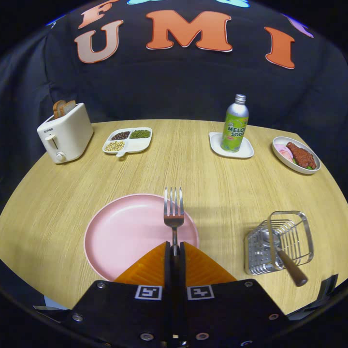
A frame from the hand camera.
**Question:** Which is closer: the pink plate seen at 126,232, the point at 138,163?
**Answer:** The pink plate seen at 126,232, it seems.

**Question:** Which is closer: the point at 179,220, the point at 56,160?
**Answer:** The point at 179,220, it seems.

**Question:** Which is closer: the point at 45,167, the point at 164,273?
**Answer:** The point at 164,273, it seems.

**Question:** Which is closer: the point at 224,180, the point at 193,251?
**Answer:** The point at 193,251, it seems.

